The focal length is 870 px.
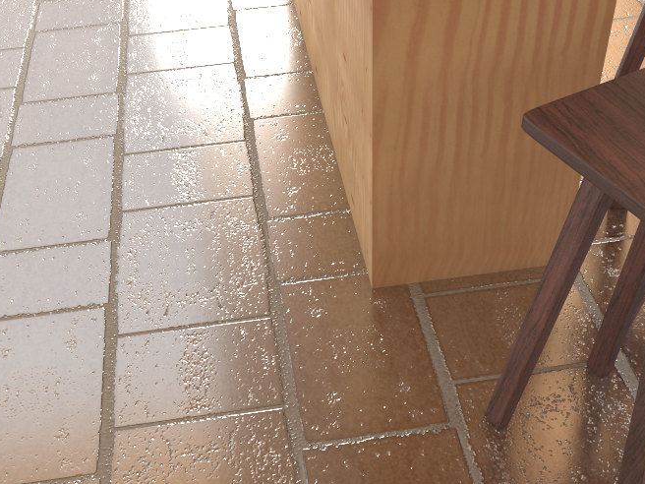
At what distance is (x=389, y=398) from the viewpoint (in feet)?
6.87

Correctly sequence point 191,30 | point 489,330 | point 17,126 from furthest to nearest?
point 191,30
point 17,126
point 489,330

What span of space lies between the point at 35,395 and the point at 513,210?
129cm

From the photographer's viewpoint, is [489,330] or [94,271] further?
[94,271]

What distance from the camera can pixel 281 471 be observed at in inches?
76.8

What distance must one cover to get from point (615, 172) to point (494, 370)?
92cm

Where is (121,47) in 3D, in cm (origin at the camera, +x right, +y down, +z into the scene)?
(-79, -76, 343)

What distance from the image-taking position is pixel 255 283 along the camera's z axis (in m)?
2.41

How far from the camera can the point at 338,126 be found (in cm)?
266

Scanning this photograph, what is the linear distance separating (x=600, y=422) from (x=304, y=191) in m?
1.13

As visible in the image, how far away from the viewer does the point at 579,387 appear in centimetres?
210

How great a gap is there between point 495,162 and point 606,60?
131cm

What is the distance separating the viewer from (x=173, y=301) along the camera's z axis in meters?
2.37

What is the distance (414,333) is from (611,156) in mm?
981

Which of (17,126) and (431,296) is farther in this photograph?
(17,126)

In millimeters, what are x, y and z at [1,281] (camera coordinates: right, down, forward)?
(-909, 113, 2450)

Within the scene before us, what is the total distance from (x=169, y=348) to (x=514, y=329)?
889 millimetres

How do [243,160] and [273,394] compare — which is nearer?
[273,394]

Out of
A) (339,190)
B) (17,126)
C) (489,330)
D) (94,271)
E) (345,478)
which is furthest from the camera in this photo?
(17,126)

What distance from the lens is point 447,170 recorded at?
2.14 metres

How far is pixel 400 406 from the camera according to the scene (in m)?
2.07

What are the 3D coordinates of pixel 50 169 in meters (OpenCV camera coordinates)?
(-0.89, -0.24, 2.84)

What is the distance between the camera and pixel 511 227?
7.55 feet
